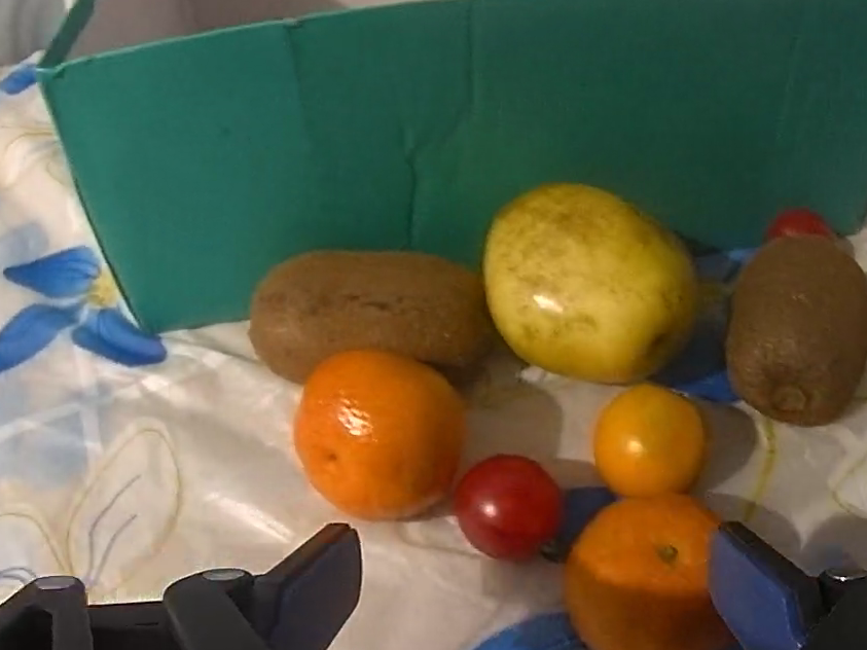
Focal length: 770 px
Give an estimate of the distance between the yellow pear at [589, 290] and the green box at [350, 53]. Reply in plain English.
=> From the yellow pear at [589, 290] to the green box at [350, 53] it is 9.0 cm.
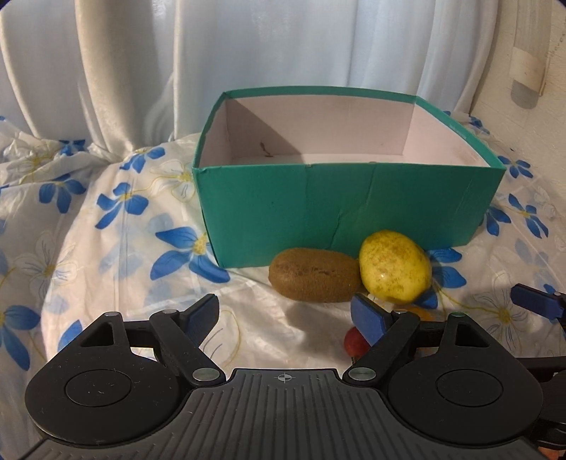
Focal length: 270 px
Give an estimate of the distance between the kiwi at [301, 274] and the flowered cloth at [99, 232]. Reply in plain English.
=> From the kiwi at [301, 274] to the flowered cloth at [99, 232] it is 25.7 cm.
